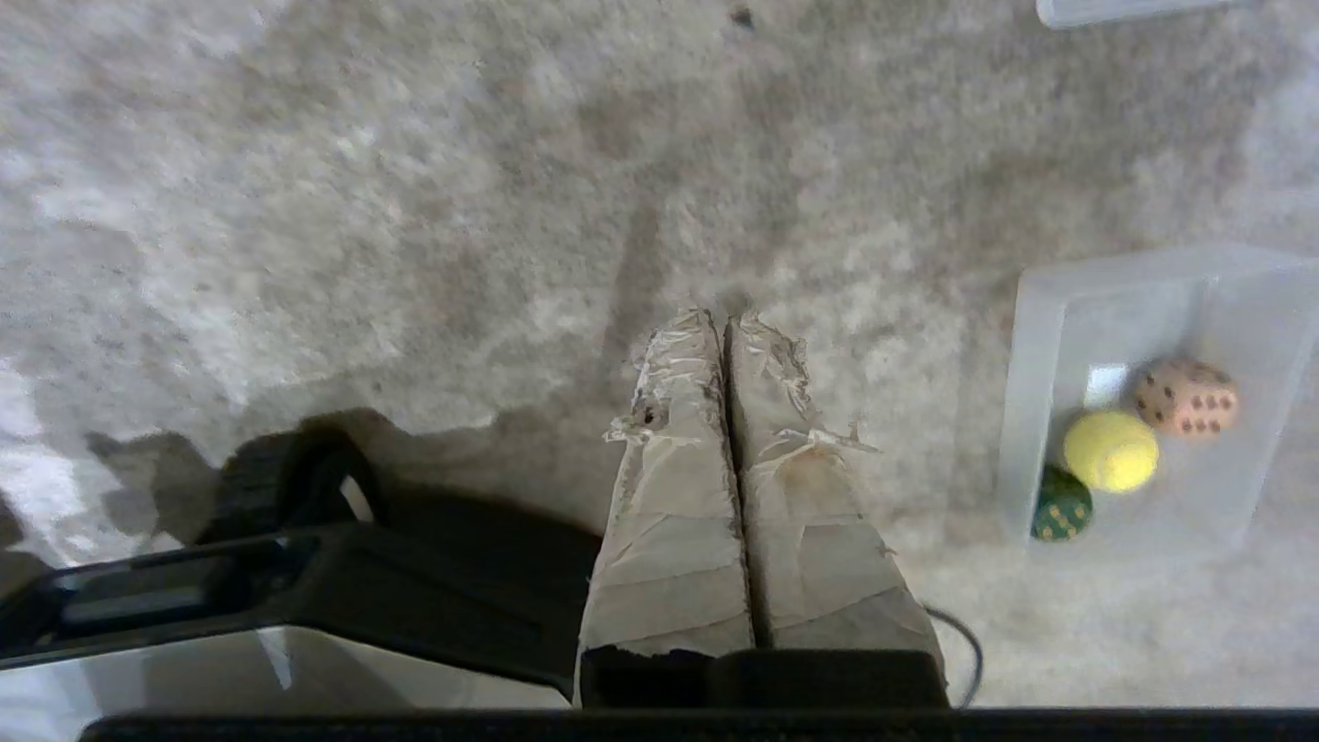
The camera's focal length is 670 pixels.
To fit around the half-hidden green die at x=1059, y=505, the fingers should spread 1.9 inches.
